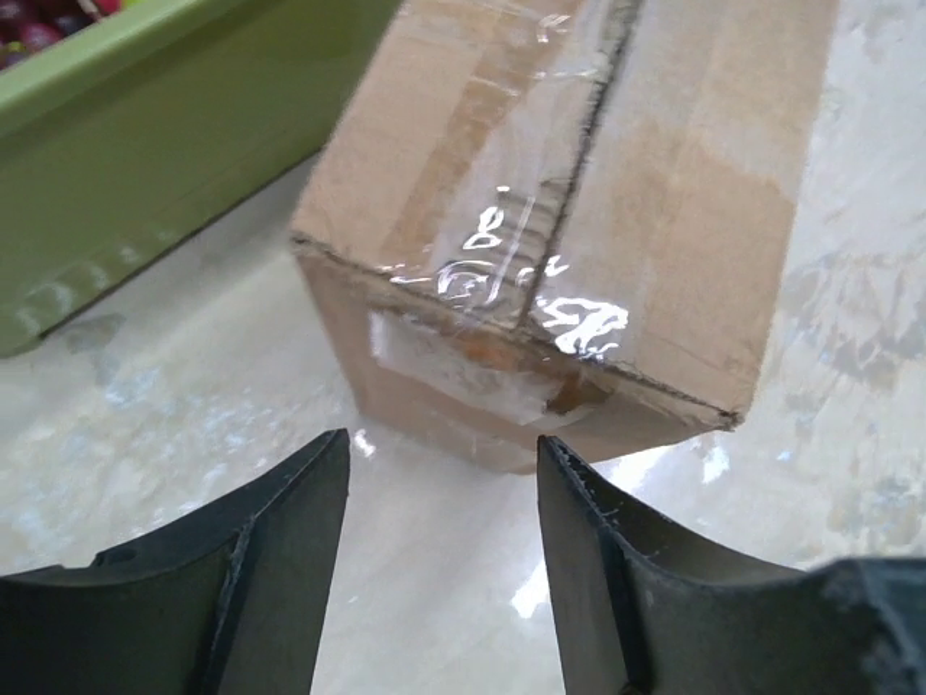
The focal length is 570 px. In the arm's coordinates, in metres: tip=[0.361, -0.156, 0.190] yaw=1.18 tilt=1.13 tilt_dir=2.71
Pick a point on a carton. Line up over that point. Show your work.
Carton: pixel (541, 223)
Where the gripper would land: (422, 482)
Gap right in the picture: about 0.018 m
Gap up in the picture: about 0.041 m
Picture right, in the arm's axes = (cos(yaw), sin(yaw)) = (cos(1.18), sin(1.18)) = (0.381, 0.925)
Picture up, in the arm's axes = (-sin(yaw), cos(yaw)) = (-0.925, 0.381)
Move = gap right * picture right + gap up * picture up = 0.018 * (0.381, 0.925) + 0.041 * (-0.925, 0.381) = (-0.031, 0.032) m
New position = tip + move = (0.361, -0.156) + (-0.031, 0.032) = (0.330, -0.124) m
Length of the move = sqrt((-0.031)^2 + 0.032^2) = 0.045 m
Lined up to begin with (within 0.02 m)? 0.045 >= 0.02, so no
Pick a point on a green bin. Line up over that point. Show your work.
Green bin: pixel (152, 119)
Where the gripper would land: (422, 482)
Gap right in the picture: about -0.110 m
Gap up in the picture: about 0.126 m
Picture right, in the arm's axes = (cos(yaw), sin(yaw)) = (cos(1.18), sin(1.18)) = (0.381, 0.925)
Picture up, in the arm's axes = (-sin(yaw), cos(yaw)) = (-0.925, 0.381)
Move = gap right * picture right + gap up * picture up = -0.110 * (0.381, 0.925) + 0.126 * (-0.925, 0.381) = (-0.158, -0.054) m
New position = tip + move = (0.361, -0.156) + (-0.158, -0.054) = (0.203, -0.210) m
Length of the move = sqrt((-0.158)^2 + (-0.054)^2) = 0.167 m
Lined up to begin with (within 0.02 m)? 0.167 >= 0.02, so no
